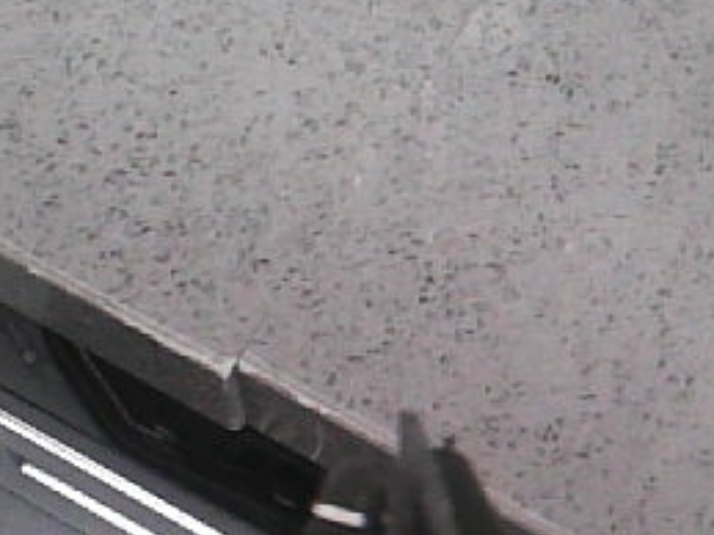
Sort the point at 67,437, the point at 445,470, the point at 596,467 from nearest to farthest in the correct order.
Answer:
the point at 445,470 → the point at 596,467 → the point at 67,437

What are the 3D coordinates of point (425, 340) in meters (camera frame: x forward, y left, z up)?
(0.324, -0.016, -0.017)

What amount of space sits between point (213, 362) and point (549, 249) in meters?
0.087

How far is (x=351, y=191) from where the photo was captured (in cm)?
34.3

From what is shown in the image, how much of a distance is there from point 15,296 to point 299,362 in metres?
0.081

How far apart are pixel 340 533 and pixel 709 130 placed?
0.902 ft

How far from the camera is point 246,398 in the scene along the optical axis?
13.02 inches

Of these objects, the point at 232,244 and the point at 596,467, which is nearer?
the point at 596,467

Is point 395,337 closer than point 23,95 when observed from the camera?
Yes

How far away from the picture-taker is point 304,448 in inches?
13.20

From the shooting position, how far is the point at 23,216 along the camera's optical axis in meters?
0.338

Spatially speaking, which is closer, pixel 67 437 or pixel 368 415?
pixel 368 415

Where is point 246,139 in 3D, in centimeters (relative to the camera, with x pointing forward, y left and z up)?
(34.9, 2.8, 3.3)

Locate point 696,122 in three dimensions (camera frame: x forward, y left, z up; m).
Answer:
(0.354, -0.089, 0.038)

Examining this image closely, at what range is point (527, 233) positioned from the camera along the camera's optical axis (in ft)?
1.109

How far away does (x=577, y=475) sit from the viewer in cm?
30.9

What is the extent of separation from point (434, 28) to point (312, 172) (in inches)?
2.22

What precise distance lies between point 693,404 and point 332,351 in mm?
85

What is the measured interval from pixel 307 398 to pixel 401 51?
103 mm

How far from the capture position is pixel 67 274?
331mm

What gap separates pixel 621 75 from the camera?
36.0cm

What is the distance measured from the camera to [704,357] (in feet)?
1.061

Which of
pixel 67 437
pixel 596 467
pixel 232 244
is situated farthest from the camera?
pixel 67 437
